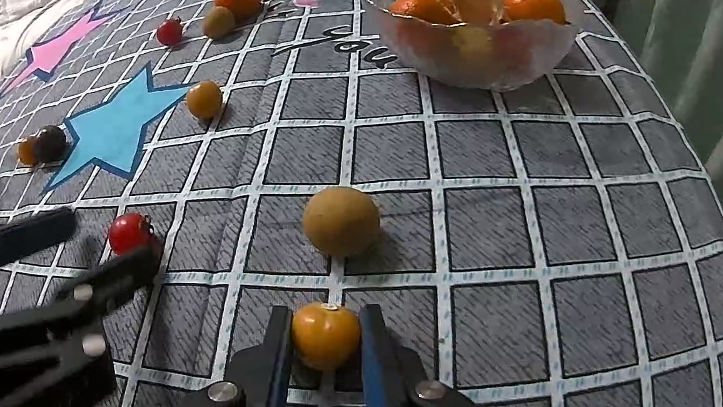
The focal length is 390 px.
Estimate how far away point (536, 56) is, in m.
0.149
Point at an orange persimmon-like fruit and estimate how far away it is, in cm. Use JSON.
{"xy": [324, 329], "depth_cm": 10.8}
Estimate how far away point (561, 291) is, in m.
0.120
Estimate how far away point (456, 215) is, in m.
0.146
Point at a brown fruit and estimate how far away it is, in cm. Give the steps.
Position in the image: (341, 221)
Edge pixels: (303, 221), (379, 221)
Size in pixels = 379 - 303 = 76 px
Actual size ~ 2.7 cm
Depth = focal length * actual size / size in pixels = 390 * 2.7 / 76 = 13.9 cm
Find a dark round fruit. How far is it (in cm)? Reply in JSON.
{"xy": [49, 143], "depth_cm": 22.0}
